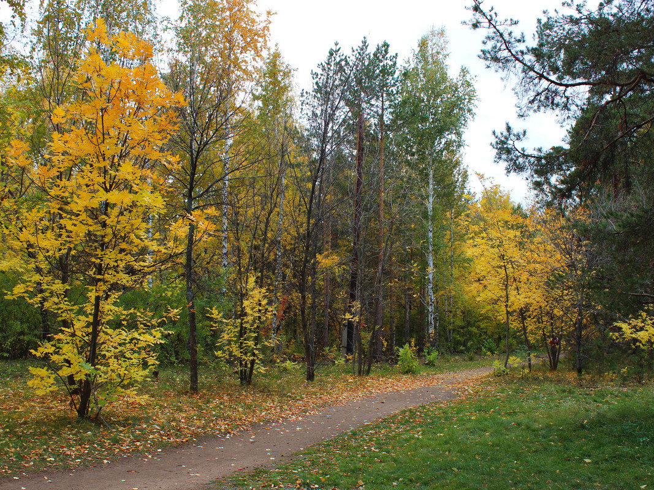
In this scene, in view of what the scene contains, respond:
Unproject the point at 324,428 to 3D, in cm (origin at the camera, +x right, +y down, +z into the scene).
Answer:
(-4, 364, 761)

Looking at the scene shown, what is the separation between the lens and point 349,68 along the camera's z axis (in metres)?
12.0

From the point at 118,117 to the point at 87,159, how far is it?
0.78 meters

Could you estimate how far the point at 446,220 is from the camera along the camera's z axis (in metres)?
23.0

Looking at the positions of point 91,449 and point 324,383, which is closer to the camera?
point 91,449

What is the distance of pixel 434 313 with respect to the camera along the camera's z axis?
2227cm

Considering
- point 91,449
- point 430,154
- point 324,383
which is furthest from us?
point 430,154

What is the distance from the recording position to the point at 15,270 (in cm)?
1136

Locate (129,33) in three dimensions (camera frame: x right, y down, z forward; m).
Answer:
(-2.85, -3.06, 5.63)

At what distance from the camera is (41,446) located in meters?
5.07

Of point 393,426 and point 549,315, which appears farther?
point 549,315

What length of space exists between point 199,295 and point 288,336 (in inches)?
329

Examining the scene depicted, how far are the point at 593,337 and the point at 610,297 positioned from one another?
7772 millimetres

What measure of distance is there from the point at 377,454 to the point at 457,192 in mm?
19861

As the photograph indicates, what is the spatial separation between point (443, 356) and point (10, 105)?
69.7ft

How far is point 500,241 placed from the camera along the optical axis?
13229 millimetres

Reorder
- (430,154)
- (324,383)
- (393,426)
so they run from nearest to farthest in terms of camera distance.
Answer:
(393,426), (324,383), (430,154)

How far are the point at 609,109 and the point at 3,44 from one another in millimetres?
12044

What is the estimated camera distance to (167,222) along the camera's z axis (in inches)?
400

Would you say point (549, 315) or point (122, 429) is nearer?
point (122, 429)

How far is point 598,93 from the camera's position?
5408mm

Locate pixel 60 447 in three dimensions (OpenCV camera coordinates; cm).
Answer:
(-348, 265, 513)

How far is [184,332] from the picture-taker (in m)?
14.2
